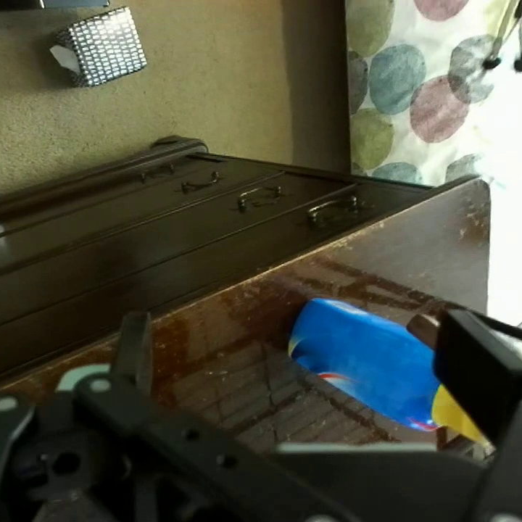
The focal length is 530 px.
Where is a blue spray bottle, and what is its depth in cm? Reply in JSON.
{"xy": [367, 363], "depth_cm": 45.1}
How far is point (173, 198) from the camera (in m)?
0.886
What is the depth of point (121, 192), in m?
1.026
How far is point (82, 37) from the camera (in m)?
1.041
